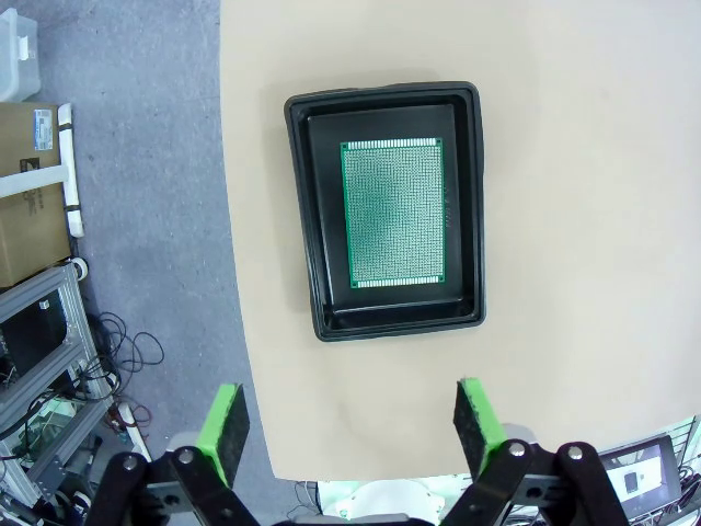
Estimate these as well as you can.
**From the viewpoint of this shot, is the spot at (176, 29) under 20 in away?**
No

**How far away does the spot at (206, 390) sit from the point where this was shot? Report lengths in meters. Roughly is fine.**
Around 1.42 m

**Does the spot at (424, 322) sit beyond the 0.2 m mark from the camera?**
Yes

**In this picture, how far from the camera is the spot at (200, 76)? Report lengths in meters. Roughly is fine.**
Around 1.06 m

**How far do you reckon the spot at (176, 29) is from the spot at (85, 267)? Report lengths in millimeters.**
Around 906 mm

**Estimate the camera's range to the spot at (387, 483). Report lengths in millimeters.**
Around 567 mm

